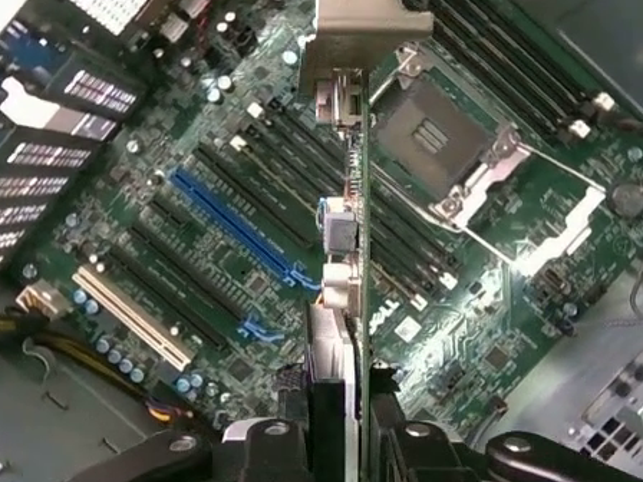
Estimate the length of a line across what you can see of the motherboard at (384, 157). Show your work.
True span ≈ 30.5 cm
Opposite edges: (187, 401), (510, 2)
Span in the image = √((510 − 187)² + (401 − 2)²) = 513 px
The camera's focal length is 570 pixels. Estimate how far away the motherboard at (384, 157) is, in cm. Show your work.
Distance from the camera = focal length × true span ÷ span in the image = 570 × 30.5 ÷ 513 = 33.9 cm
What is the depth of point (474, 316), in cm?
34.3
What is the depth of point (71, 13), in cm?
24.4
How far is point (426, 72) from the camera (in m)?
0.33
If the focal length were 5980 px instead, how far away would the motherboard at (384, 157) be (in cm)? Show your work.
Distance from the camera = focal length × true span ÷ span in the image = 5980 × 30.5 ÷ 513 = 355.5 cm
